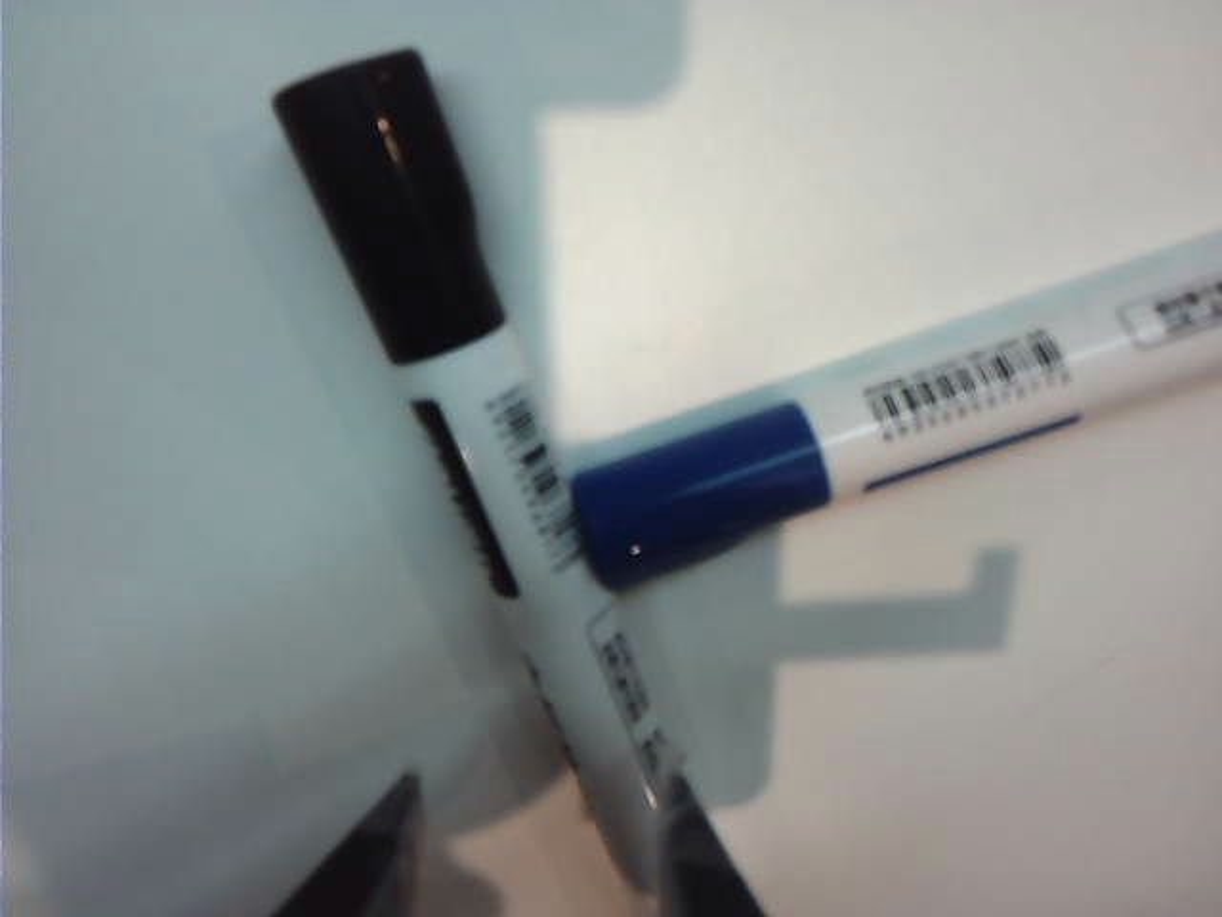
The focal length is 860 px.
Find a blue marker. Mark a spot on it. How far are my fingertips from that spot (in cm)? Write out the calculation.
Where the fingertips would meet: pixel (542, 808), depth ≈ 9.5 cm
Blue marker: pixel (999, 377), depth ≈ 10.8 cm
Ahead = object depth − fingertip depth = 10.8 − 9.5 = 1.3 cm
Right of the fingertips ≈ 5.5 cm
Down from the fingertips ≈ -4.8 cm
Total distance = √(ahead² + right² + down²) = √(1.3² + 5.5² + (-4.8)²) = 7.4 cm
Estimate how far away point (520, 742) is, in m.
0.136
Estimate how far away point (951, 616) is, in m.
0.136
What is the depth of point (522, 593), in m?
0.109
